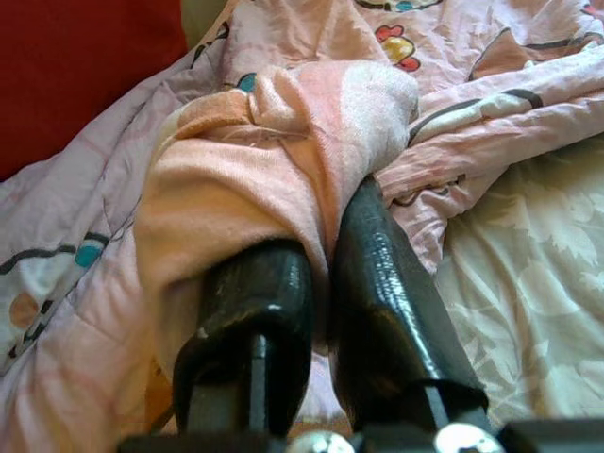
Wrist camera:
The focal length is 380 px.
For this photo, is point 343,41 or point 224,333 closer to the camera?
Point 224,333.

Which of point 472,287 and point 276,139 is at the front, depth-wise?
Point 276,139.

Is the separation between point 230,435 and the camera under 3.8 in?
Yes.

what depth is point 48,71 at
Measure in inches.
17.3 in.

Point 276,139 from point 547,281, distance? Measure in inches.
13.9 in.

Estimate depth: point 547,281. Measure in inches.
13.2 in.

